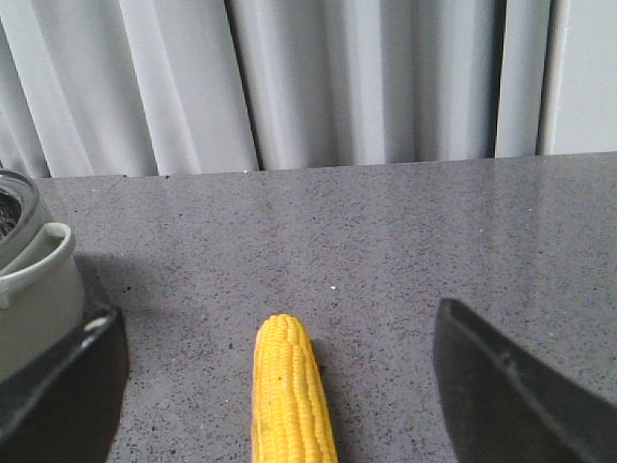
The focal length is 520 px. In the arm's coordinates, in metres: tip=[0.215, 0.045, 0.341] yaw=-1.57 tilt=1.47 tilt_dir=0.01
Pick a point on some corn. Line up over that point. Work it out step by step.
Corn: at (291, 426)
Going straight down, the gripper lands: below the image
Error right in the image ≈ -0.022 m
Error up in the image ≈ 0.122 m
Image right, in the arm's axes = (cos(yaw), sin(yaw)) = (cos(-1.57), sin(-1.57)) = (0.001, -1.000)
Image up, in the arm's axes = (-sin(yaw), cos(yaw)) = (1.000, 0.001)
Move = error right * image right + error up * image up = -0.022 * (0.001, -1.000) + 0.122 * (1.000, 0.001) = (0.122, 0.022) m
Target = tip + move = (0.215, 0.045) + (0.122, 0.022) = (0.337, 0.067) m
Length of the move = sqrt(0.122^2 + 0.022^2) = 0.124 m
Lined up to begin with (within 0.02 m)? 0.124 >= 0.02, so no
